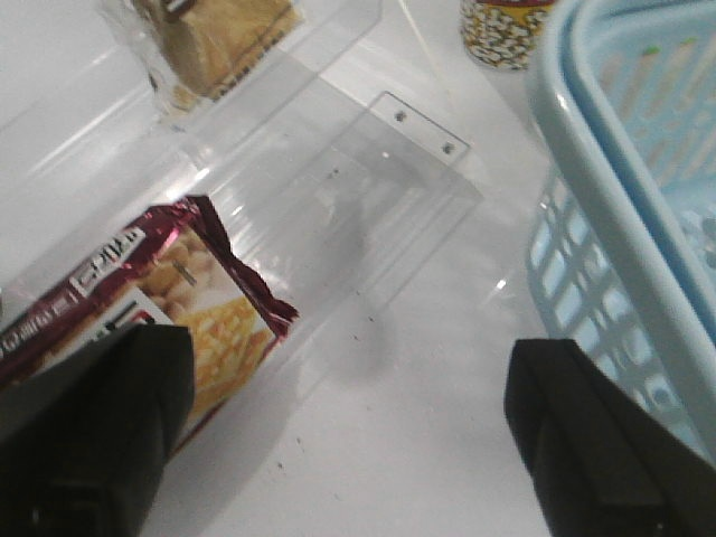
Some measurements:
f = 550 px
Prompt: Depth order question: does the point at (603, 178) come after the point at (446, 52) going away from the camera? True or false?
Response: false

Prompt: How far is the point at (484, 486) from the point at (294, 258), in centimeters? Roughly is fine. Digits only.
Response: 19

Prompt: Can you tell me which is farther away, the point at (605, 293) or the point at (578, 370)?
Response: point at (605, 293)

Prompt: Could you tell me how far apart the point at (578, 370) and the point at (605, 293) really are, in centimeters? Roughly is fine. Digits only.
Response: 17

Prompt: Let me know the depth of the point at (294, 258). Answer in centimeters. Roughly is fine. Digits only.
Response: 38

